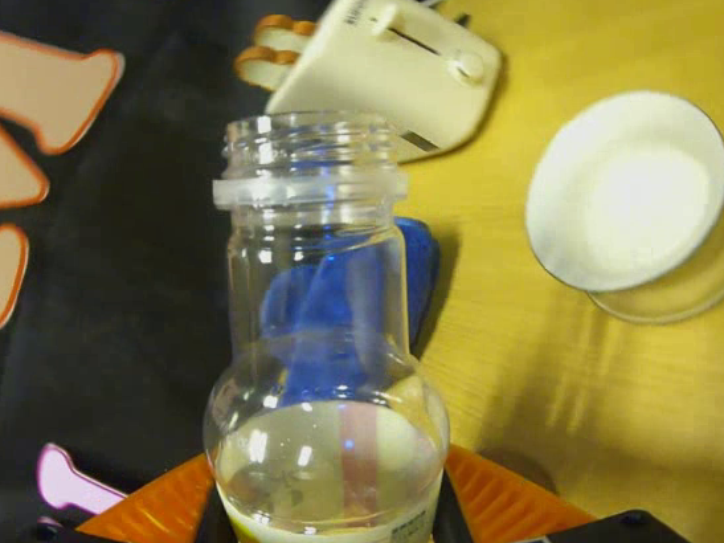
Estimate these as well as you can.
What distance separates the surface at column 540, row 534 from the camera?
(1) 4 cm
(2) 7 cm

(2) 7 cm

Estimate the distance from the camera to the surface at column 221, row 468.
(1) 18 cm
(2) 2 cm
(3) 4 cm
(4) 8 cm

(4) 8 cm

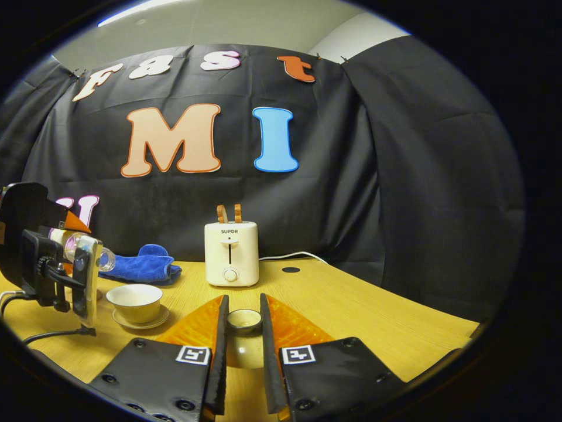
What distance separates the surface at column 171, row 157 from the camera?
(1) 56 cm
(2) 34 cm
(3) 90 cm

(1) 56 cm

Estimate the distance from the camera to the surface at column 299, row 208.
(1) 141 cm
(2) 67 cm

(2) 67 cm

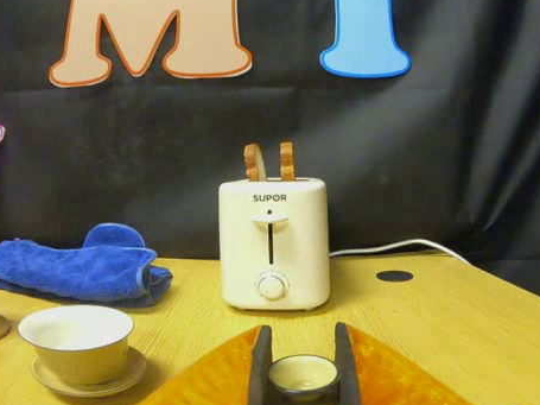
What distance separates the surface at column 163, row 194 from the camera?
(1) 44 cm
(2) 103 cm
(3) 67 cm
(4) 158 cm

(3) 67 cm

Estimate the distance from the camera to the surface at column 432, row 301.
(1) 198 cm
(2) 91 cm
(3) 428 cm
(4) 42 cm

(4) 42 cm

